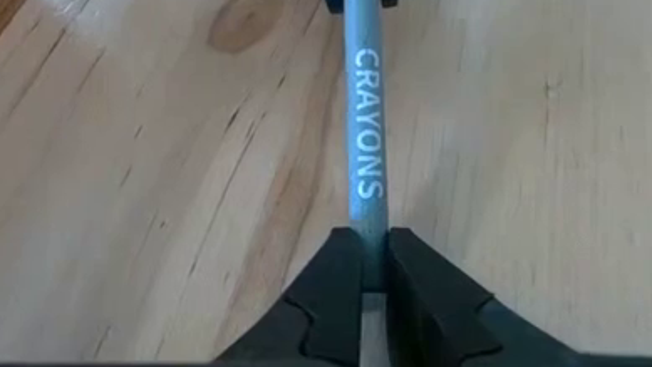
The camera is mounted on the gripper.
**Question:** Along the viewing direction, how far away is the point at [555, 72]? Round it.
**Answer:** Close to 13 cm.

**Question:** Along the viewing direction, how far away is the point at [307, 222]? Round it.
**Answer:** Close to 11 cm.

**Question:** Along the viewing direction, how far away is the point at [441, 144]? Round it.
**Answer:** Close to 12 cm.

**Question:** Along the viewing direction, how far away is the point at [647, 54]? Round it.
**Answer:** Close to 13 cm.

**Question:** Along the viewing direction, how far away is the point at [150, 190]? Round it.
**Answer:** Close to 12 cm.

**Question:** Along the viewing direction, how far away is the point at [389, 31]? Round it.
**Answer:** Close to 13 cm.

